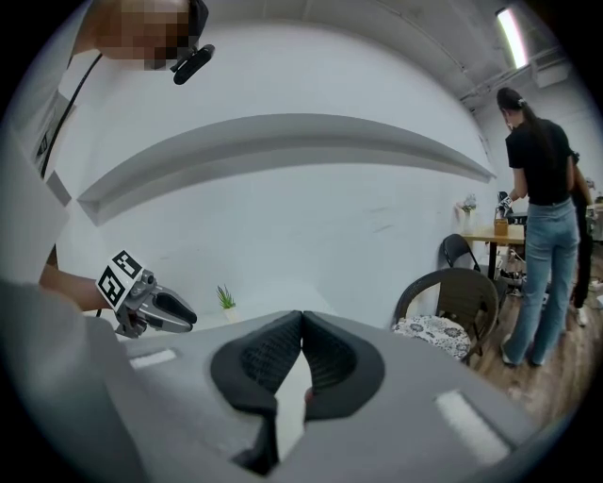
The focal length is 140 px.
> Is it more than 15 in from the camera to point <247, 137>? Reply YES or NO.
YES.
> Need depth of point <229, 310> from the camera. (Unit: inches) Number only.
18.9
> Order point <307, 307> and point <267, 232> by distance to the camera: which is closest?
point <307, 307>
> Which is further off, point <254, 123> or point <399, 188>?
point <399, 188>
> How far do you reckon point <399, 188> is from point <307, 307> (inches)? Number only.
33.3
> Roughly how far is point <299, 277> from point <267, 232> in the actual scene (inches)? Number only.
9.6
